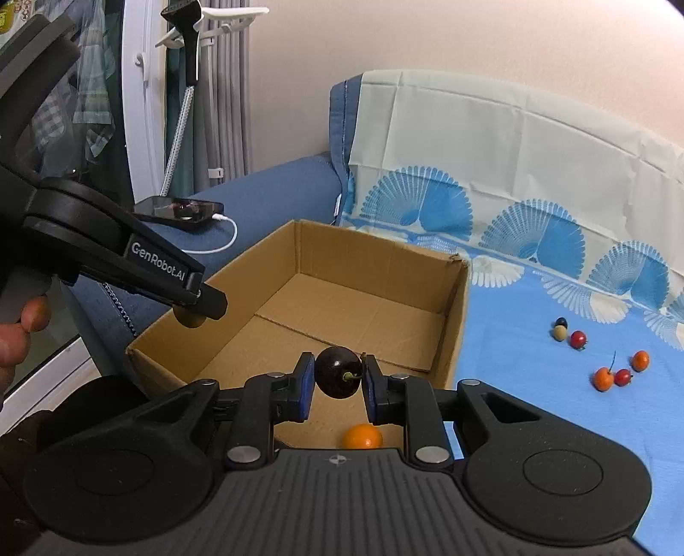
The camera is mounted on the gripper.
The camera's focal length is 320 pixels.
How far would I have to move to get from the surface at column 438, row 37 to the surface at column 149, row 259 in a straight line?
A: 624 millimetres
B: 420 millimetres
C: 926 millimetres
C
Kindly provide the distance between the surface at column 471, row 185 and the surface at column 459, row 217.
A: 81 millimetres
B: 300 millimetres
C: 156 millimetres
A
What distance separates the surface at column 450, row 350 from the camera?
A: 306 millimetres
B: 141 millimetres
A
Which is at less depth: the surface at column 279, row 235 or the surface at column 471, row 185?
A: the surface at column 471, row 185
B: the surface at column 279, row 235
B
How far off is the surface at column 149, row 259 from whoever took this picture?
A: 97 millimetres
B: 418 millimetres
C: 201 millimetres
A
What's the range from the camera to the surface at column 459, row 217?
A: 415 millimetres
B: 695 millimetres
B
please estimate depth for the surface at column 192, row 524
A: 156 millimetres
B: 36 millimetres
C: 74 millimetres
B
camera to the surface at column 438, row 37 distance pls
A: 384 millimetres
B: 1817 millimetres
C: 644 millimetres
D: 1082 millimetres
C
